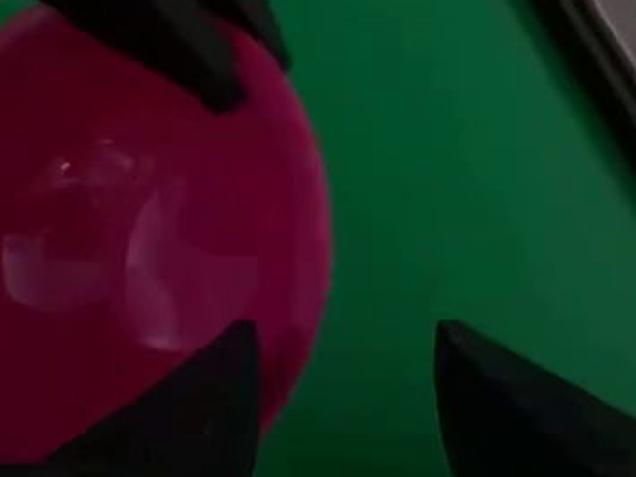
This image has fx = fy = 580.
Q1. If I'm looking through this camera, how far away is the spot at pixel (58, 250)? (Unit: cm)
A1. 15 centimeters

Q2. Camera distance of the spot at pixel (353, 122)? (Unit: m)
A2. 0.31 meters

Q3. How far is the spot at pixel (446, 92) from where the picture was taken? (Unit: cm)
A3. 32 centimeters

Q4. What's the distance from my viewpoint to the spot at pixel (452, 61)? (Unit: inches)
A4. 13 inches

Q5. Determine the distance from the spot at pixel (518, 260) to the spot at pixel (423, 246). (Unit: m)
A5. 0.05 meters

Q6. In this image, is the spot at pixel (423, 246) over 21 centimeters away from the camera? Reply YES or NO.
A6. YES

